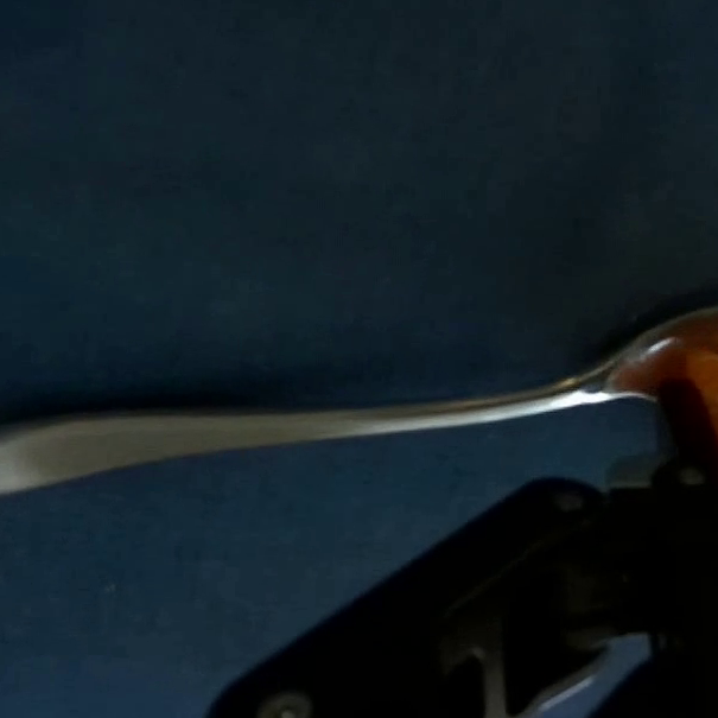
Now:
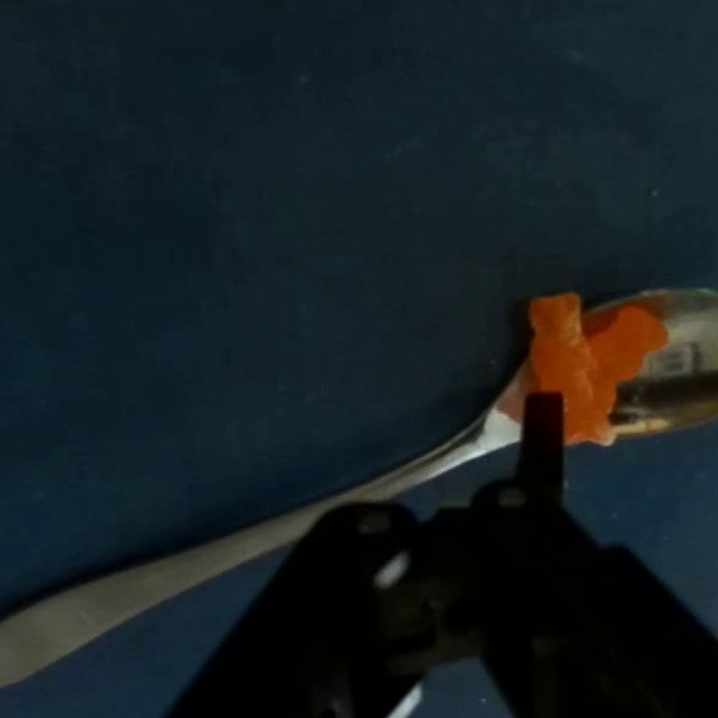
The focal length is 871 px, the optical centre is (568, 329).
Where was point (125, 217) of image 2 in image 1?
[383, 10]
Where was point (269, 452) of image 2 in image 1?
[379, 318]
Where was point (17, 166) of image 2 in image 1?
out of view
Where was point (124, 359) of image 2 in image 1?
[297, 155]
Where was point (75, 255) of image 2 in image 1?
[312, 25]
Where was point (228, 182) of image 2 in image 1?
[501, 25]
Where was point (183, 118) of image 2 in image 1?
out of view
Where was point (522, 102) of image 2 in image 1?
out of view
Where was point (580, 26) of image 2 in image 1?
out of view
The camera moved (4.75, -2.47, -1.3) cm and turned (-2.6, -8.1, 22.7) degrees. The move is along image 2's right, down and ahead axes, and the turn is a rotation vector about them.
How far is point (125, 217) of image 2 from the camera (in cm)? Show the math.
Same point in image 1: (383, 10)
Lens distortion: small
Without the rotation = (383, 10) rotated by (2.6, 8.1, -22.7) degrees = (390, 47)
Shift in x = 390 - 125 = 265 px
Pixels from centre = 390 - 568 = -178 px
Depth = (focal length * move right - pixels from centre * move ahead) / shift = (871 * 4.75 - (-178) * (-1.3)) / 265 = (4137.25 - 231.4) / 265 = 3905.85 / 265 = 14.7 cm
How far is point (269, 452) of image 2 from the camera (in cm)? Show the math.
Same point in image 1: (379, 318)
Lens distortion: small
Without the rotation = (379, 318) rotated by (2.6, 8.1, -22.7) degrees = (504, 329)
Shift in x = 504 - 269 = 235 px
Pixels from centre = 504 - 568 = -64 px
Depth = (focal length * move right - pixels from centre * move ahead) / shift = (871 * 4.75 - (-64) * (-1.3)) / 235 = (4137.25 - 83.2) / 235 = 4054.05 / 235 = 17.3 cm
